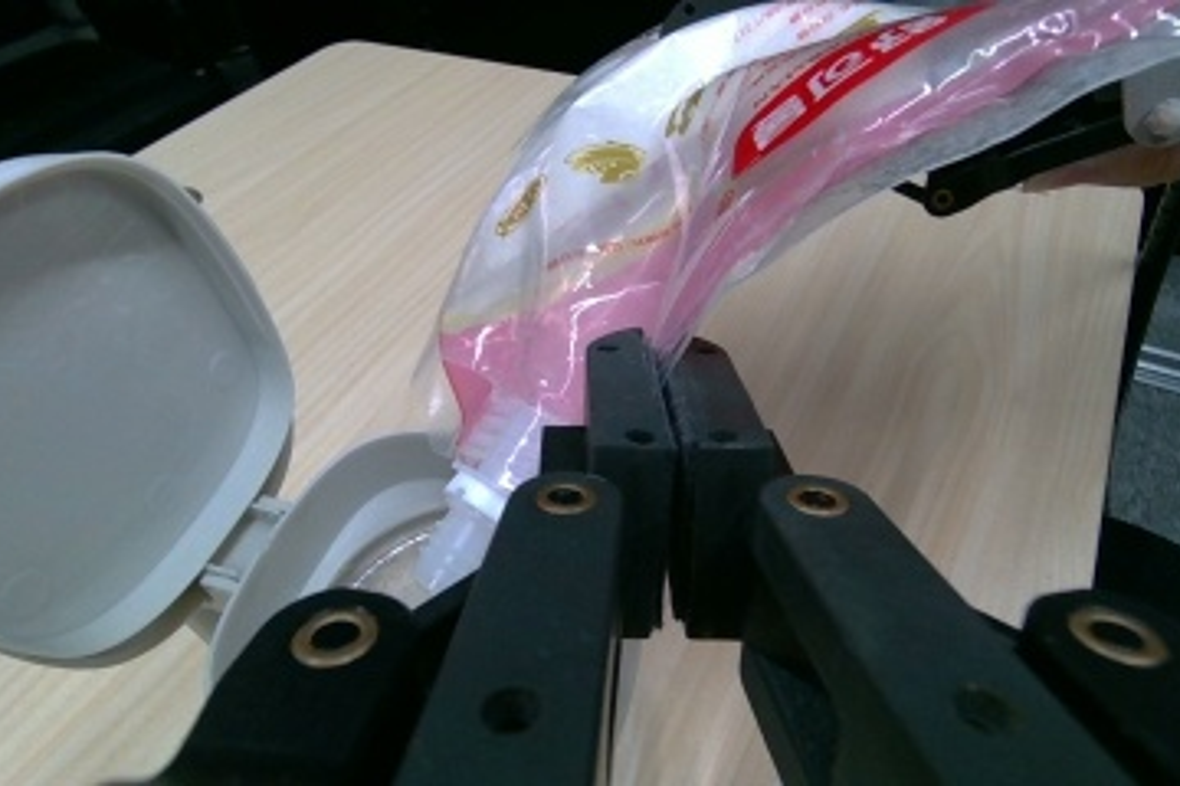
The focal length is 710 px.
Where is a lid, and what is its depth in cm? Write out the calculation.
Position in the image: (103, 384)
Edges: (99, 155), (99, 656)
Apparent size = 656 − 155 = 501 px
Real size ≈ 8.5 cm
Depth = focal length × real size ÷ apparent size = 710 × 8.5 ÷ 501 = 12.0 cm
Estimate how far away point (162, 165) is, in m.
0.477
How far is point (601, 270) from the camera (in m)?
0.131
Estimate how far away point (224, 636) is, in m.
0.132
